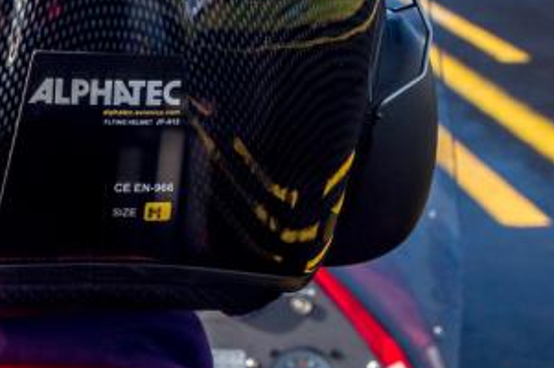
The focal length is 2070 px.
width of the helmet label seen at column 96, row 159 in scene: 7 centimeters.
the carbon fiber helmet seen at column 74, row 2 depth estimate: 66 centimeters.
